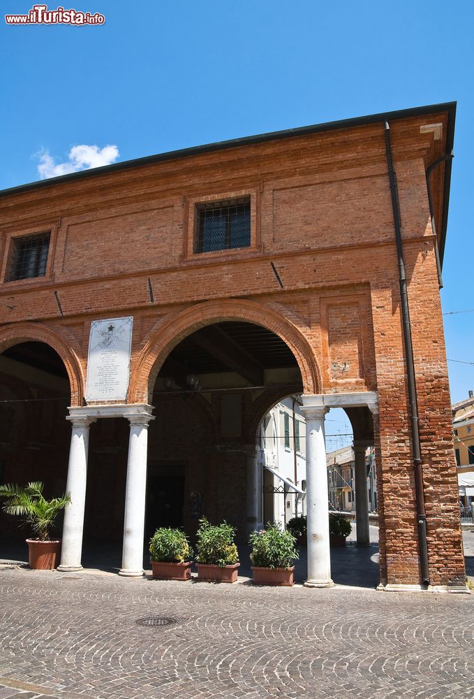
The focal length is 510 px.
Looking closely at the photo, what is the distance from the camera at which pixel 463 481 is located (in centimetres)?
2175

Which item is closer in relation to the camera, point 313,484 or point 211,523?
point 313,484

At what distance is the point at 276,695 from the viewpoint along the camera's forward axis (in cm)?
398

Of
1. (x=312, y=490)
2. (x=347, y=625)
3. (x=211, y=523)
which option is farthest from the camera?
(x=211, y=523)

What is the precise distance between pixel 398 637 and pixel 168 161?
32.2ft

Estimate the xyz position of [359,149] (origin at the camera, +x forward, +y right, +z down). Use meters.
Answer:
(10.22, 2.44, -3.98)

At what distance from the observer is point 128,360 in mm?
10711

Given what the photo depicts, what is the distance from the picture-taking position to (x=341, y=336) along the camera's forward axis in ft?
31.6

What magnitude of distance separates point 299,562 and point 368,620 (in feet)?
19.7

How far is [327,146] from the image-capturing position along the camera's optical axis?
1038 centimetres

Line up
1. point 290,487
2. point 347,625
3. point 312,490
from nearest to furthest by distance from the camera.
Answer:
point 347,625, point 312,490, point 290,487

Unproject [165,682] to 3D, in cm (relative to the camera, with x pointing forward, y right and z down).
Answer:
(423, -59, 274)

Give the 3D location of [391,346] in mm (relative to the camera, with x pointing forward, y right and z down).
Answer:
(9102, 2744, -56)

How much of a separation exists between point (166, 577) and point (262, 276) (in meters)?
5.92

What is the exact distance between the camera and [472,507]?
29312mm

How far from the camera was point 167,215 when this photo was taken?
11.5 metres

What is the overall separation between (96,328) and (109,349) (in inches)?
24.8

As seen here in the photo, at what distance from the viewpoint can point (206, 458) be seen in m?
16.8

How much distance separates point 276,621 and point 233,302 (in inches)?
233

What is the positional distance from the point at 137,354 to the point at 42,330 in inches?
103

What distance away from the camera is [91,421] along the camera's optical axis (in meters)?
10.9

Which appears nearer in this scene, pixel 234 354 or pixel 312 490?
pixel 312 490

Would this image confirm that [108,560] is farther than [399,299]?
Yes
